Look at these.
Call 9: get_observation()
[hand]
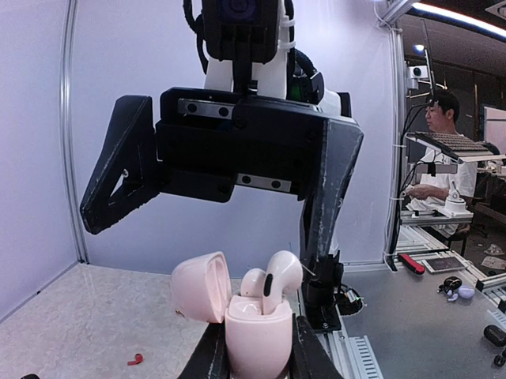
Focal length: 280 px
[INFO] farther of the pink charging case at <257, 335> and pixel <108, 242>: Pixel <108, 242>
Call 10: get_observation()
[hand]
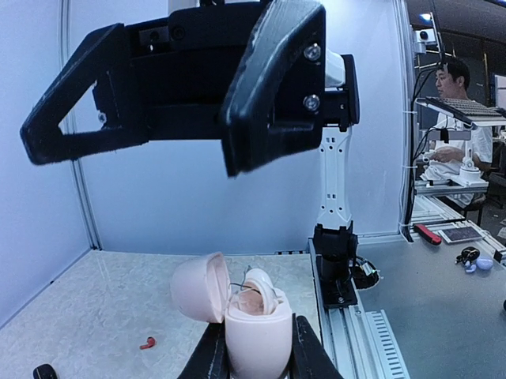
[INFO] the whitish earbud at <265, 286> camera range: 8.0 centimeters
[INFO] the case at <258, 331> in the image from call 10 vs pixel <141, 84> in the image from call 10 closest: The case at <258, 331> in the image from call 10
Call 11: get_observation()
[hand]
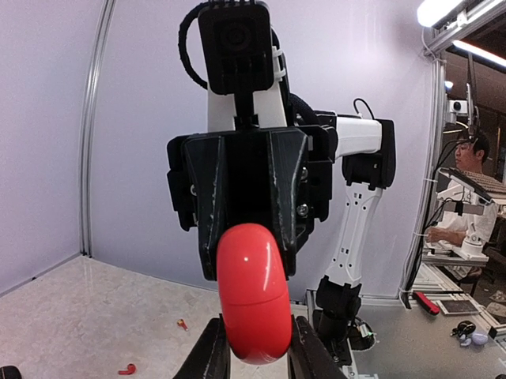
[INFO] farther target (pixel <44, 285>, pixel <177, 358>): Pixel <44, 285>
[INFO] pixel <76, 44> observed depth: 63.6 centimeters
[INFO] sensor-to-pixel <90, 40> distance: 69.0 centimeters
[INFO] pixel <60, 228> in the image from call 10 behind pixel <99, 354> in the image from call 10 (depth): 32.5 centimeters
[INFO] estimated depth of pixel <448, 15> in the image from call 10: 294.2 centimeters
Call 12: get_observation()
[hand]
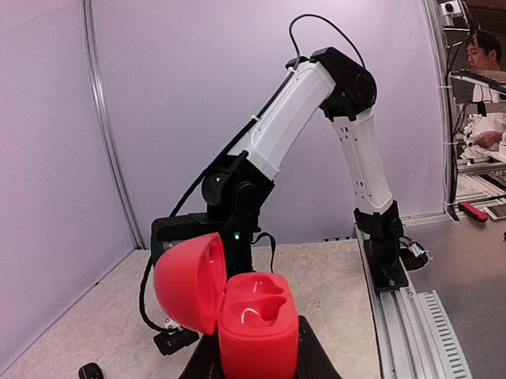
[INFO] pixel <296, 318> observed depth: 6.7 centimeters
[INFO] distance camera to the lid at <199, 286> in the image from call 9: 7.4 centimeters
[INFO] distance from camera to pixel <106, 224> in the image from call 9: 11.4 centimeters
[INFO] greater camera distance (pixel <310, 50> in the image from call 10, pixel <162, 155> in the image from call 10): Pixel <162, 155> in the image from call 10
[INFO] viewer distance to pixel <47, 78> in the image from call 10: 64.7 centimeters
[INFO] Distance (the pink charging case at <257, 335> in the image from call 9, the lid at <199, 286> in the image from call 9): 2.1 centimeters
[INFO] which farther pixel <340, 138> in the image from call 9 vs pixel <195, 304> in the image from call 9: Pixel <340, 138> in the image from call 9
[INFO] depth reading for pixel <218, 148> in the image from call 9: 16.4 centimeters
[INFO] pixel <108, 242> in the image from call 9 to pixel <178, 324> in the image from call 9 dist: 46.3 centimeters
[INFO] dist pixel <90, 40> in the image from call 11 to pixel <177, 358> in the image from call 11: 90.3 centimeters
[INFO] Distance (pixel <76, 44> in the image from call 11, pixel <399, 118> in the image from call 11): 94.3 centimeters
